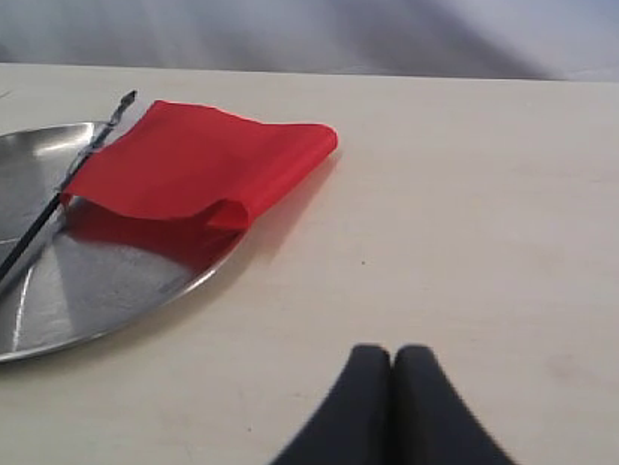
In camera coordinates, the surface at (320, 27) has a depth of 113.2 cm.
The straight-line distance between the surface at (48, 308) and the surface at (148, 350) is 7.0 cm.
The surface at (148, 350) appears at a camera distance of 39.2 cm.
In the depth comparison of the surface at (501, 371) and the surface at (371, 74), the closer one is the surface at (501, 371).
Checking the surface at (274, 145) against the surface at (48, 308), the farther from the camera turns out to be the surface at (274, 145).
